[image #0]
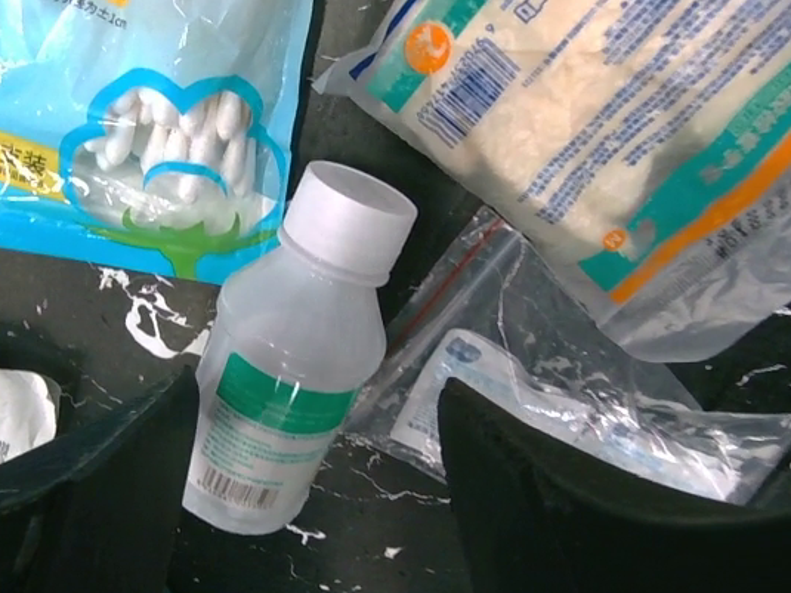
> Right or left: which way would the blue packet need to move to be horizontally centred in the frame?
Right.
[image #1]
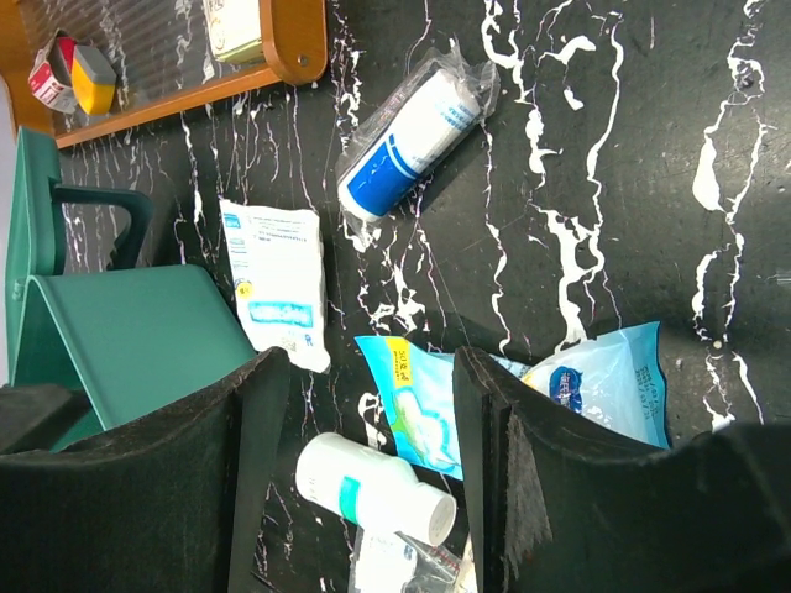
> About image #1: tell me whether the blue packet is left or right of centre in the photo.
Right.
